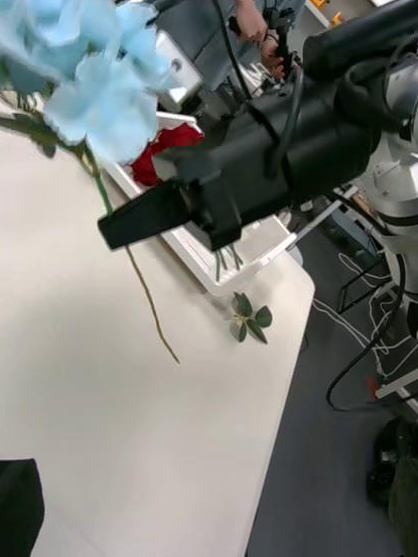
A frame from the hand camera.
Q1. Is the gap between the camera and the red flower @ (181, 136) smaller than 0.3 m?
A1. No.

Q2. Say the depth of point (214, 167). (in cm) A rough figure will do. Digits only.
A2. 23

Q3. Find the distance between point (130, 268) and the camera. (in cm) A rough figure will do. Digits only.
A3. 62

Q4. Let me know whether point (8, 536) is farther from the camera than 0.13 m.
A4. No.

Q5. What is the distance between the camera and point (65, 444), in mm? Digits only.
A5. 394

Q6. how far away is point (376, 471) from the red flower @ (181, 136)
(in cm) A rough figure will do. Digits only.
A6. 202

